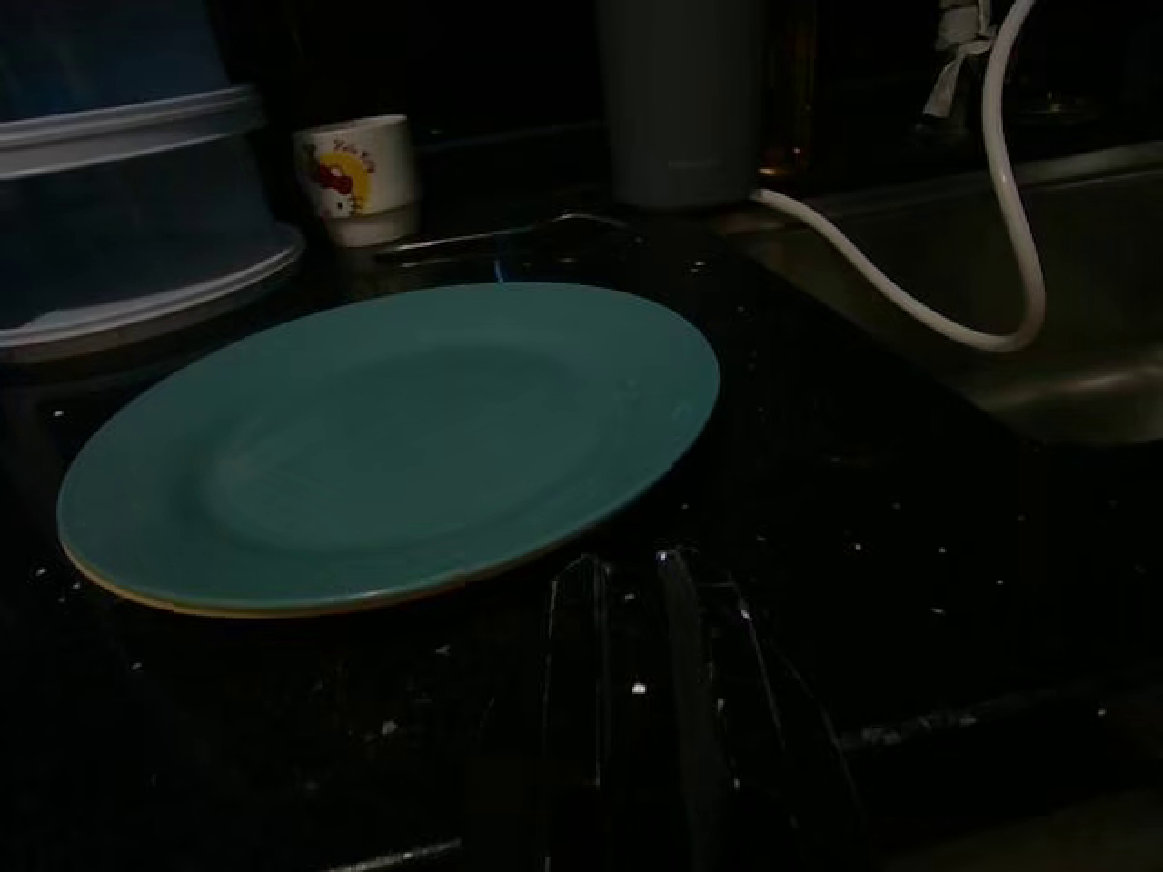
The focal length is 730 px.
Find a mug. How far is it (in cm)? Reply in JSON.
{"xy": [357, 164], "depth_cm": 51.0}
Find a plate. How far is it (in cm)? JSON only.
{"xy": [377, 453], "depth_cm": 26.4}
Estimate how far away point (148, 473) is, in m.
0.246
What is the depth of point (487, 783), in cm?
6.7
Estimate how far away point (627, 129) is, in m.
0.515
